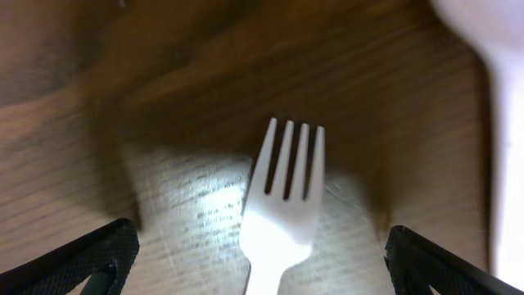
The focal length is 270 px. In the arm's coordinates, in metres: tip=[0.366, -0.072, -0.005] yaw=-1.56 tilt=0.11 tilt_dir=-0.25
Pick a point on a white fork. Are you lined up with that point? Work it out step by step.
White fork: at (280, 220)
Where the gripper would land: (258, 230)
Gap right in the image: about 0.008 m
Gap up in the image: about 0.004 m
Image right, in the arm's axes = (cos(yaw), sin(yaw)) = (cos(-1.56), sin(-1.56)) = (0.011, -1.000)
Image up, in the arm's axes = (-sin(yaw), cos(yaw)) = (1.000, 0.011)
Move = gap right * image right + gap up * image up = 0.008 * (0.011, -1.000) + 0.004 * (1.000, 0.011) = (0.004, -0.008) m
New position = tip + move = (0.366, -0.072) + (0.004, -0.008) = (0.370, -0.080) m
Length of the move = sqrt(0.004^2 + (-0.008)^2) = 0.009 m
Lined up (within 0.02 m)? 0.009 < 0.02, so yes
